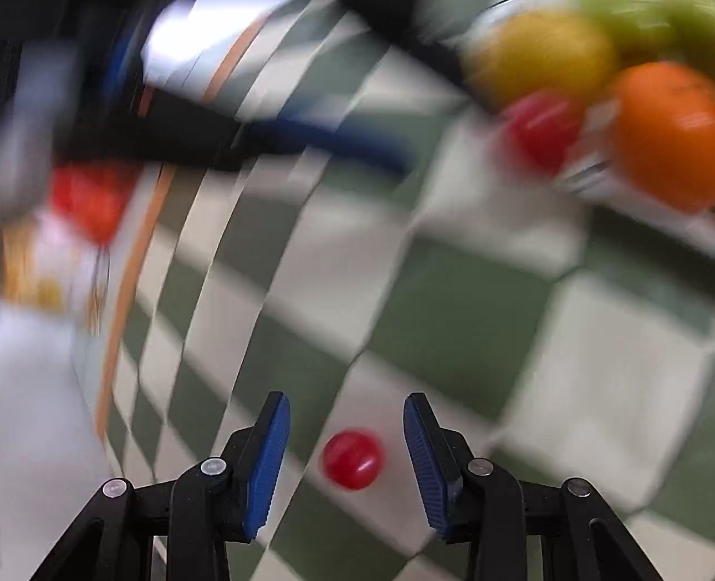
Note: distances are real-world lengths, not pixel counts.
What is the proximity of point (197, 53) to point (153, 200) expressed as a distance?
356 millimetres

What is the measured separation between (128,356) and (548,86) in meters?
0.449

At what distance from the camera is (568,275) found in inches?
4.90

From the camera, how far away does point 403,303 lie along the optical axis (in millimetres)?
164

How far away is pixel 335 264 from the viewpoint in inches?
7.54

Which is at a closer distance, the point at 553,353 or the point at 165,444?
the point at 553,353

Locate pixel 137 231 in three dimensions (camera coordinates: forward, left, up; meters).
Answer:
(0.397, 0.303, 0.087)

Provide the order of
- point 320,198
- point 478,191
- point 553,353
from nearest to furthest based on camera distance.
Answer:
point 553,353 < point 478,191 < point 320,198

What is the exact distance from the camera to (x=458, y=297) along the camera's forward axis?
15.0cm

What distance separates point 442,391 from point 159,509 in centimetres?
12.1

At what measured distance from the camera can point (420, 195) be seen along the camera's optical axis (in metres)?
0.171

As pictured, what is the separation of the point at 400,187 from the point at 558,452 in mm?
151

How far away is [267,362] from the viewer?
0.205m

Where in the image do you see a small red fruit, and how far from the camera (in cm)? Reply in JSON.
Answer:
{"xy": [352, 459], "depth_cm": 14.1}

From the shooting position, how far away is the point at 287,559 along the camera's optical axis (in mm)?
167

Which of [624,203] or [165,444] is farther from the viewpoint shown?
[165,444]

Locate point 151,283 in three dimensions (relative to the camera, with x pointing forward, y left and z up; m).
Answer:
(0.330, 0.228, 0.012)

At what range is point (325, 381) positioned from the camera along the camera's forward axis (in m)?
0.180
